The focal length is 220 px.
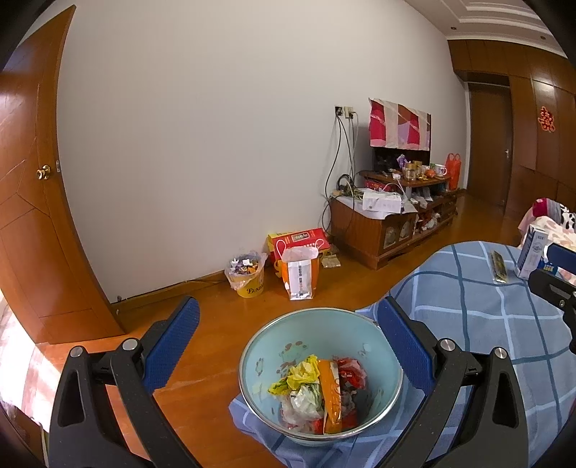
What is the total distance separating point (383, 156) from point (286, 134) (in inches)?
31.99

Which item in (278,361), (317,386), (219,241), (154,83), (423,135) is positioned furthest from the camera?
(423,135)

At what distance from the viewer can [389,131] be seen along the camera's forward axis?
56.53 inches

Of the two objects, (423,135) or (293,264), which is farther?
(423,135)

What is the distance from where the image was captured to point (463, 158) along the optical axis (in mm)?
2798

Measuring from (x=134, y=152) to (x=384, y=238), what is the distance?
1.574 metres

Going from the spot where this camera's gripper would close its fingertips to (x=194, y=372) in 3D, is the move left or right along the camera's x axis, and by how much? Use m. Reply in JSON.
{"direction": "left", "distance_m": 0.427}

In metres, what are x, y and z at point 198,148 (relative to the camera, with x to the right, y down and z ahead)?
(-0.494, -0.483, 1.085)

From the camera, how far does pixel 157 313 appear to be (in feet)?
3.700

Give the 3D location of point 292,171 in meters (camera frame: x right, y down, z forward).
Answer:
(0.029, -0.426, 1.411)

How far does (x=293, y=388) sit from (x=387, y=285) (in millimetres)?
1170

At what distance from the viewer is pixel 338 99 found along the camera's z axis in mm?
1369

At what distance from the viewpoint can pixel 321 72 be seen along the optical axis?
4.041 ft

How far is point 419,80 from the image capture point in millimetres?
1687

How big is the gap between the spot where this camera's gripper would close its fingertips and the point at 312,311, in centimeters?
24.4

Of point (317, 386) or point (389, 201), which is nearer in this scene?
point (317, 386)

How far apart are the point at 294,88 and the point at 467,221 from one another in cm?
244.6

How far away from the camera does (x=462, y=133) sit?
2.543 meters

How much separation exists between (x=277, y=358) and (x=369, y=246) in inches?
47.65

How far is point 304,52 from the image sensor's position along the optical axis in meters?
1.116

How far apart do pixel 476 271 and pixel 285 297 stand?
1047mm

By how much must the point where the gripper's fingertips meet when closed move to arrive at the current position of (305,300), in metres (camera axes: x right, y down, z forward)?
(0.097, 0.329, 1.106)

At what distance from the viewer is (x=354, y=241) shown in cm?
153.3

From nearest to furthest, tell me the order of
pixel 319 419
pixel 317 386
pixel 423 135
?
1. pixel 319 419
2. pixel 317 386
3. pixel 423 135

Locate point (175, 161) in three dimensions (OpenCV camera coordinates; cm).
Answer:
(-61.0, -40.6, 104.6)

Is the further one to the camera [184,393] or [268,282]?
[268,282]

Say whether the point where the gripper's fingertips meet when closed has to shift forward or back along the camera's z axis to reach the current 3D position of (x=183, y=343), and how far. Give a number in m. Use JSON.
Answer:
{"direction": "back", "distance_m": 0.041}
